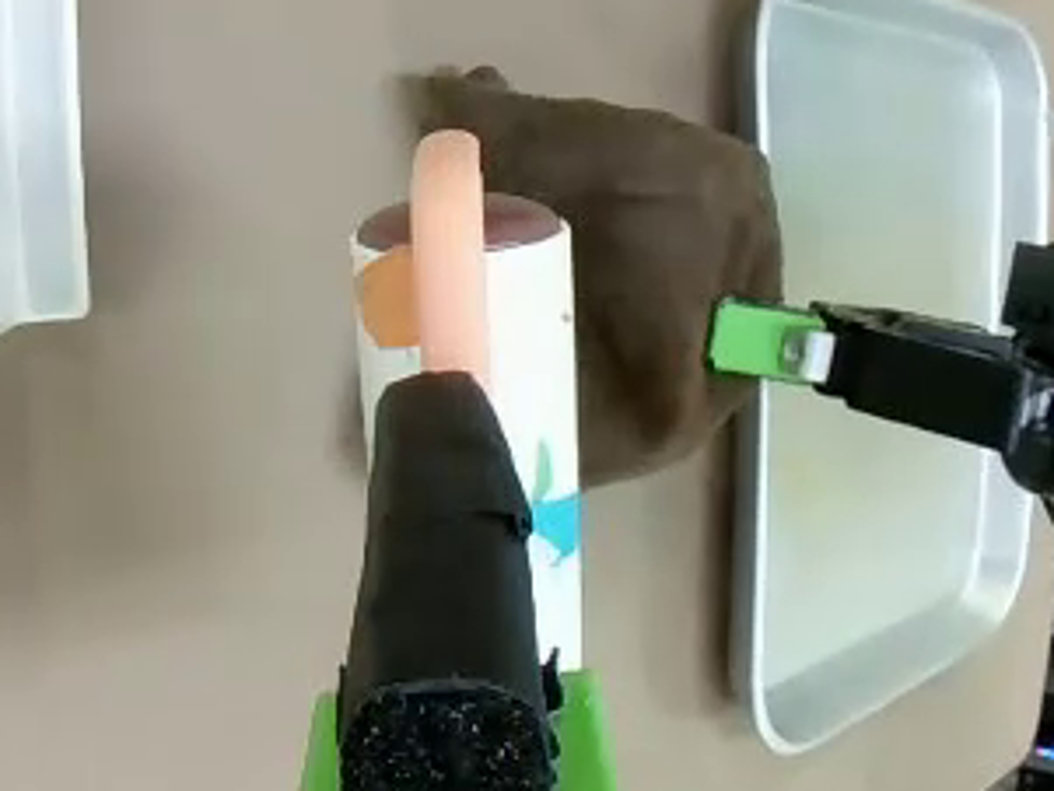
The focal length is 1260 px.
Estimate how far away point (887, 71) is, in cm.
61.1
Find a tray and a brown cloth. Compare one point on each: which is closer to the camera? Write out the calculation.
Tray: pixel (894, 113), depth ≈ 62.0 cm
Brown cloth: pixel (660, 197), depth ≈ 39.4 cm
Compare the depths: 39.4 < 62.0
Answer: brown cloth
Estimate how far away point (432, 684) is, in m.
0.11
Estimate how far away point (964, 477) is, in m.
0.73
